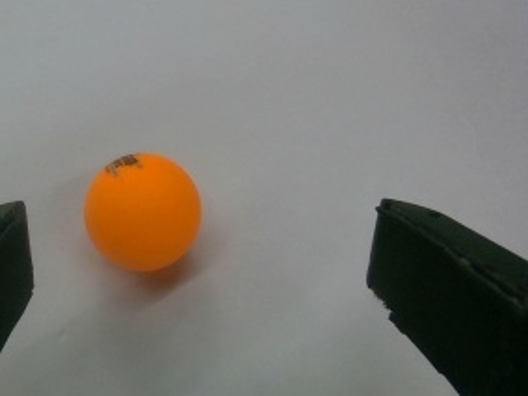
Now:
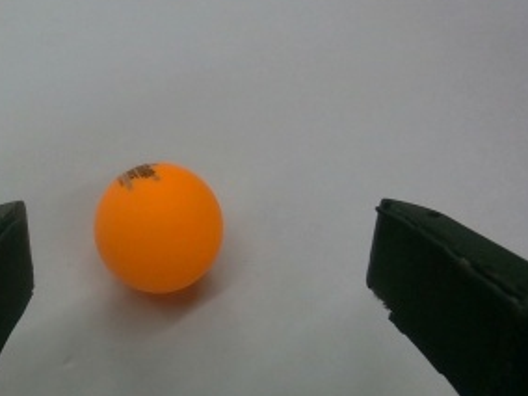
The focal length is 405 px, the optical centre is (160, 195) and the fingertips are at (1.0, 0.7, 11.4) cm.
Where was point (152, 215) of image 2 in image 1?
[136, 199]
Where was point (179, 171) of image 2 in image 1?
[160, 160]
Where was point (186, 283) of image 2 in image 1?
[169, 262]
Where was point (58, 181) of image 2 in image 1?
[51, 172]
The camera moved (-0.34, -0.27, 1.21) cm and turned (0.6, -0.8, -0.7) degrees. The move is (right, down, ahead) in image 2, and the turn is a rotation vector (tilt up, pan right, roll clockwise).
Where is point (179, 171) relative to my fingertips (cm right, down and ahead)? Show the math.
In image 1: (160, 160)
Lens distortion: small
Without the rotation = (160, 160) rotated by (-0.6, 0.8, 0.7) degrees = (166, 164)
Shift in x = 166 − 179 = -13 px
Pixels from centre = 166 − 160 = 6 px
Depth = (focal length × move right − pixels from centre × move ahead) / shift = (405 × (-0.34) − 6 × 1.21) / (-13) = (-137.7 − 7.26) / (-13) = -144.96 / (-13) = 11.2 cm
Right of the camera = (x − centre x) × depth / focal length = (179 − 160) × 11.2 / 405 = 0.5 cm
Down from the camera = (y − centre y) × depth / focal length = (171 − 195) × 11.2 / 405 = -0.7 cm
From the fingertips = (right, down, depth) − fingertips = (0.5, -0.7, 11.2) − (1.0, 0.7, 11.4) = (-0.5, -1.4, -0.2) cm
Between the fingers? maybe
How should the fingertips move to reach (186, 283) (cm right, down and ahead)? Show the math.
In image 1: (169, 262)
Lens distortion: small
Without the rotation = (169, 262) rotated by (-0.6, 0.8, 0.7) degrees = (174, 267)
Shift in y = 267 − 283 = -16 px
Pixels from centre = 267 − 195 = 72 px
Depth = (focal length × move down − pixels from centre × move ahead) / shift = (405 × (-0.27) − 72 × 1.21) / (-16) = (-109.35 − 87.12) / (-16) = -196.47 / (-16) = 12.3 cm
Right of the camera = (x − centre x) × depth / focal length = (186 − 160) × 12.3 / 405 = 0.8 cm
Down from the camera = (y − centre y) × depth / focal length = (283 − 195) × 12.3 / 405 = 2.7 cm
From the fingertips = (right, down, depth) − fingertips = (0.8, 2.7, 12.3) − (1.0, 0.7, 11.4) = (-0.2, 2.0, 0.9) cm
Between the fingers? no
